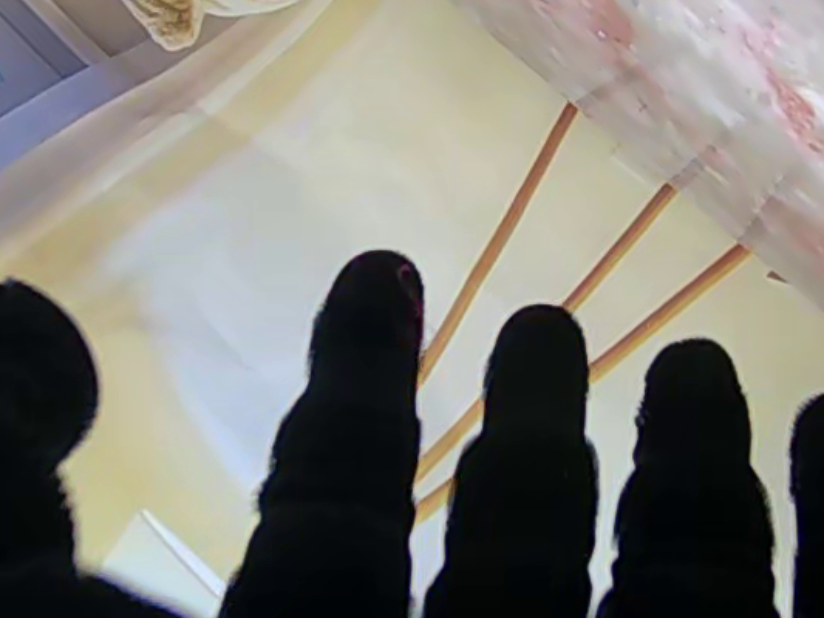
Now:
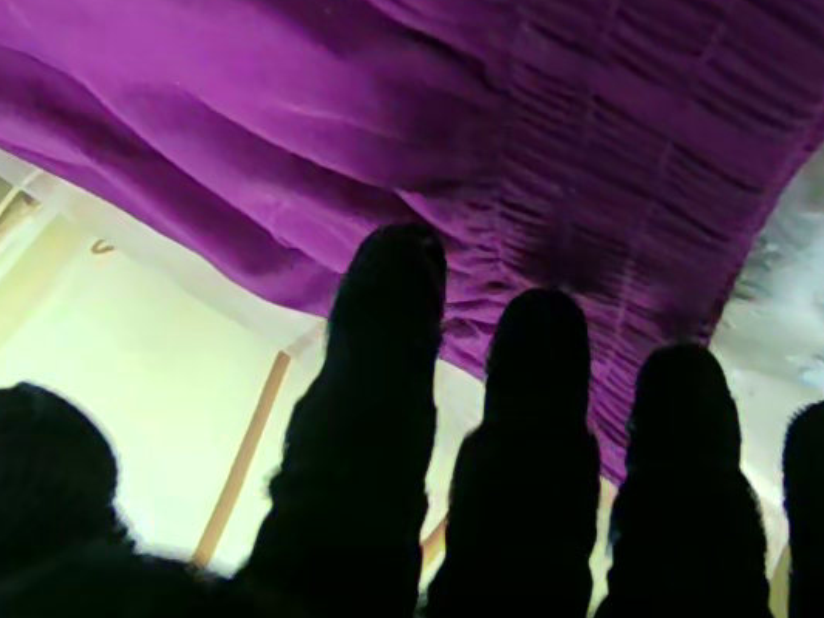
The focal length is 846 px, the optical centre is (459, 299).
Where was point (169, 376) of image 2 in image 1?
[473, 106]
